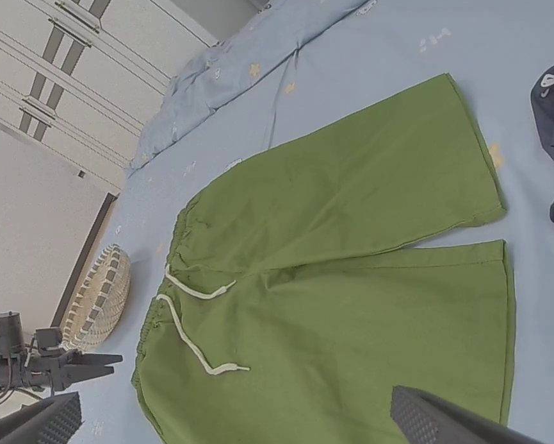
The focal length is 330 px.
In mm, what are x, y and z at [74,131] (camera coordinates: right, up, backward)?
(-1276, 592, -1838)

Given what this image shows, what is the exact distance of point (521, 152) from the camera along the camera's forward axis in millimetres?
264

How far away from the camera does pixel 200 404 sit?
0.358 meters

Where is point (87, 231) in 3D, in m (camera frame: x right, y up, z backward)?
(-2.107, -0.094, -3.322)

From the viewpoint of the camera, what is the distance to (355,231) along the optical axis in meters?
0.341

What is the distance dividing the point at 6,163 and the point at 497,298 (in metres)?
3.927

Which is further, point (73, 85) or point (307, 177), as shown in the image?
point (73, 85)

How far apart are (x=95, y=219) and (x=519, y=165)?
12.819ft

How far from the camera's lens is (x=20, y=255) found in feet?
8.875

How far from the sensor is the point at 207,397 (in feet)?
1.191

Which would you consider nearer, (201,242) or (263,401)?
(263,401)

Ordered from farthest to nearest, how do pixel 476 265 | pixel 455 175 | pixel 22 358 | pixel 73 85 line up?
pixel 73 85 → pixel 22 358 → pixel 455 175 → pixel 476 265

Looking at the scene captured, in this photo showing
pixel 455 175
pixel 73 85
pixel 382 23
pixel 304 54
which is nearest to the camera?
pixel 455 175

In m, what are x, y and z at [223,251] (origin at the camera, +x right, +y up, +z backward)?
(-0.078, -0.043, -0.483)

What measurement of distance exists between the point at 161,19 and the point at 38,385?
53.81 inches

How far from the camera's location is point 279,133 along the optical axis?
584 millimetres

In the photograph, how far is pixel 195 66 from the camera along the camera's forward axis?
113.2cm

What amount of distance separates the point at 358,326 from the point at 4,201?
3.683 meters

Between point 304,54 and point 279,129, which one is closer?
point 279,129

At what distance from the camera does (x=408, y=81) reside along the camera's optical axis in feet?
1.355

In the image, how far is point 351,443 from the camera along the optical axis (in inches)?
9.12

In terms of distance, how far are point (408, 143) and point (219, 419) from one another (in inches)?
14.24

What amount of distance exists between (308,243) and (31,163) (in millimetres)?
3756
